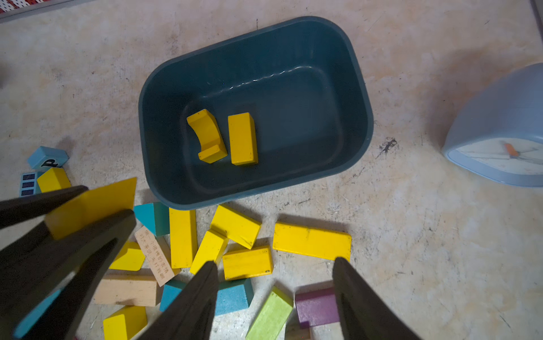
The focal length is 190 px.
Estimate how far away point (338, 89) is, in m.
0.24
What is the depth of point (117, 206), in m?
0.12
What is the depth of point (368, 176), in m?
0.24
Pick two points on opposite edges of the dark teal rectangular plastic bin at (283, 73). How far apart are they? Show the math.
Real span ≈ 24.9 cm
Edges: (141, 143), (363, 83)
Span in pixels = √((363 − 141)² + (143 − 83)²) = 230 px
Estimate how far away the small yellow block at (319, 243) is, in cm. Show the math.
Real span ≈ 9.0 cm
Edges: (273, 236), (350, 248)
Span in pixels = √((350 − 273)² + (248 − 236)²) = 78 px
Distance from the camera = focal length × real span ÷ span in pixels = 190 × 9.0 ÷ 78 = 21.9 cm
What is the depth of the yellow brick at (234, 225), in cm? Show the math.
Real span ≈ 6.0 cm
Edges: (214, 216), (256, 236)
Span in pixels = √((256 − 214)² + (236 − 216)²) = 47 px
Distance from the camera = focal length × real span ÷ span in pixels = 190 × 6.0 ÷ 47 = 24.3 cm
